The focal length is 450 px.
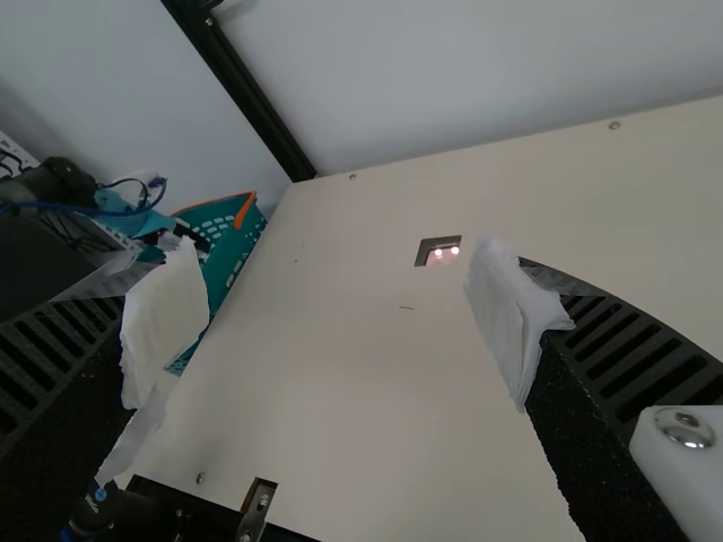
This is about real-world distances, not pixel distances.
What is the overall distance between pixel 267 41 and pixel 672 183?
64.3 centimetres

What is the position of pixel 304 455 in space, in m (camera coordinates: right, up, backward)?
(-0.068, -0.217, -0.517)

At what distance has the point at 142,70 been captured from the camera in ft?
2.938

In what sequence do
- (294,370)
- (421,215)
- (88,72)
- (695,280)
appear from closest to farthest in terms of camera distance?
(695,280), (294,370), (421,215), (88,72)

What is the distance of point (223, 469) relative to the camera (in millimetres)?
559

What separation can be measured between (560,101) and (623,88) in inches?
3.23

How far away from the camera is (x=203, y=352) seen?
2.387 ft

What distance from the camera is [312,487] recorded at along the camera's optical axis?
1.599ft

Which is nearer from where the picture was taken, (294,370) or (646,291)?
(646,291)

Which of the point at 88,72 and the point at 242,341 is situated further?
the point at 88,72

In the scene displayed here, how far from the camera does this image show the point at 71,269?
1.224m

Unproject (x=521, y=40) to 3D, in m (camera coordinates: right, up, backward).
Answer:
(0.224, 0.325, -0.620)

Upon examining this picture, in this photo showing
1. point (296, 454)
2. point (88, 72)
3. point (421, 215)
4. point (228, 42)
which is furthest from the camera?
point (88, 72)

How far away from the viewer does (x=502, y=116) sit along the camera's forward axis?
718mm

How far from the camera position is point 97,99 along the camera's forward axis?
1013 mm

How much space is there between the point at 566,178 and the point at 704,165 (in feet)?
0.485

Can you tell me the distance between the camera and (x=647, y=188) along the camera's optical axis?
1.713 ft

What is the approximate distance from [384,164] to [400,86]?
16.8cm

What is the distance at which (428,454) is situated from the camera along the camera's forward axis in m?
0.450

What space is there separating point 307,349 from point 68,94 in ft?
2.969

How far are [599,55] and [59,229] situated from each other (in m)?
1.337

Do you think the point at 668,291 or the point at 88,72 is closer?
the point at 668,291

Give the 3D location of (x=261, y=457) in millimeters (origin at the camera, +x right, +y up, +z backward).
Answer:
(-124, -231, -543)
